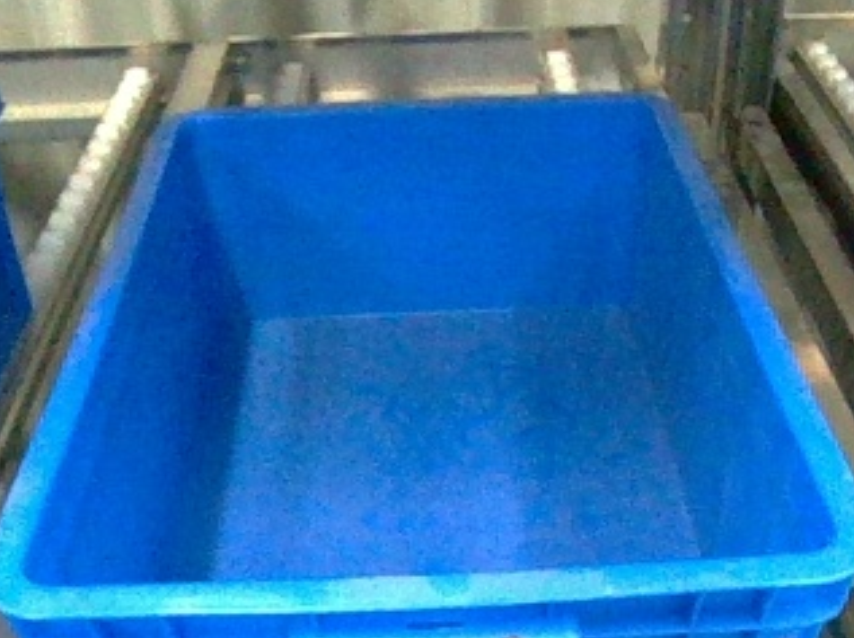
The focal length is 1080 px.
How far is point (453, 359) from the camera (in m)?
0.760
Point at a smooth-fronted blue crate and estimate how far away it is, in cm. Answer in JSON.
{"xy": [427, 383], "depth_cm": 74.1}
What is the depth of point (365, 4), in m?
1.222
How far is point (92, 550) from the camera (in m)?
0.451
